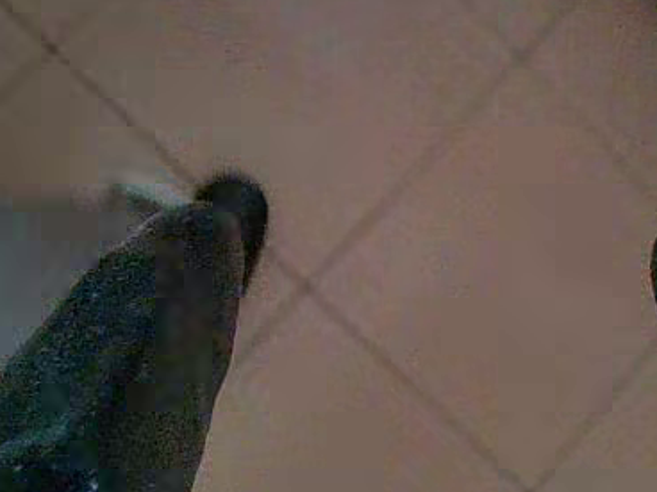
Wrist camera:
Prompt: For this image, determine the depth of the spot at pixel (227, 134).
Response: 62.3 cm

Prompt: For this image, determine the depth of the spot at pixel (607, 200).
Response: 68.3 cm

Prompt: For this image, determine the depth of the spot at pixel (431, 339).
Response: 66.5 cm

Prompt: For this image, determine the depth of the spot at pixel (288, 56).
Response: 62.6 cm

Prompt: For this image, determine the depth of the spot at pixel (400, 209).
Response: 65.2 cm

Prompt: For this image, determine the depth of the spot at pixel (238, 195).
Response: 62.2 cm

